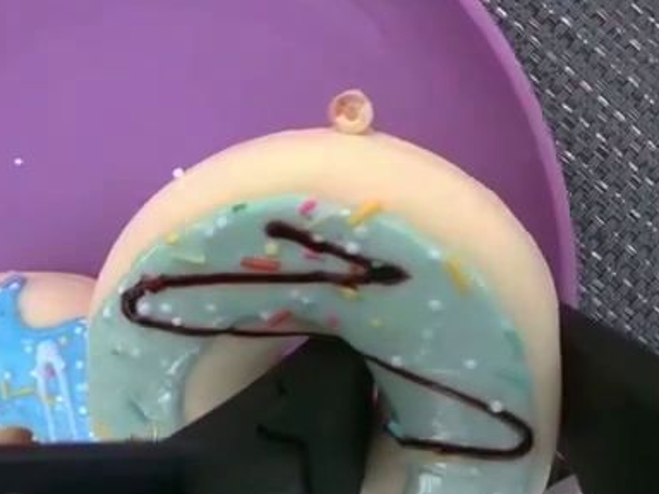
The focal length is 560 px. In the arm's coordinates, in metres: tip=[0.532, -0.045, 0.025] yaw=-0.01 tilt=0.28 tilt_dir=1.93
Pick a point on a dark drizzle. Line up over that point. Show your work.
Dark drizzle: pixel (376, 273)
Spot straight below the gripper: (461, 328)
Error right in the picture ≈ -0.012 m
Error up in the picture ≈ 0.016 m
Picture right, in the arm's axes = (cos(yaw), sin(yaw)) = (cos(-0.01), sin(-0.01)) = (1.000, -0.010)
Picture up, in the arm's axes = (-sin(yaw), cos(yaw)) = (0.010, 1.000)
Move = error right × picture right + error up × picture up = -0.012 × (1.000, -0.010) + 0.016 × (0.010, 1.000) = (-0.012, 0.016) m
Target = tip + move = (0.532, -0.045) + (-0.012, 0.016) = (0.520, -0.029) m
Length of the move = √((-0.012)² + 0.016²) = 0.02000 m
Lined up before moving (within 0.02 m)? 0.02000 ≥ 0.02, so no
